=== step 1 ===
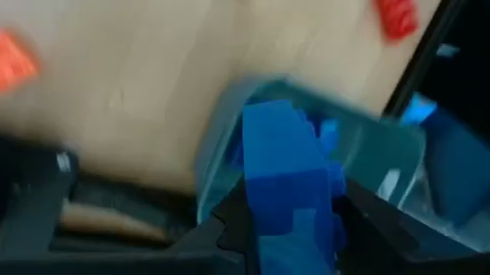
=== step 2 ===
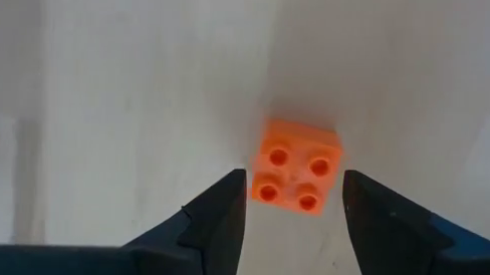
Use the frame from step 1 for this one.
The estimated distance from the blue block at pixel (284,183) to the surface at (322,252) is 2.1 cm.
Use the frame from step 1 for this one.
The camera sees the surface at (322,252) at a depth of 8.2 cm.
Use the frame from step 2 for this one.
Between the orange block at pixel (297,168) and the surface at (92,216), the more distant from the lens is the surface at (92,216).
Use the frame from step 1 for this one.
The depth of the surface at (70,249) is 28.9 cm.
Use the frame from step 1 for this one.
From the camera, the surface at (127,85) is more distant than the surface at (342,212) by 19.9 cm.
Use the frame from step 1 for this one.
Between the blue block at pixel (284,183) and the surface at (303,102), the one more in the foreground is the blue block at pixel (284,183).
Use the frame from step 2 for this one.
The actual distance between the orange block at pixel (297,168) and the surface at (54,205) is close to 13.3 cm.
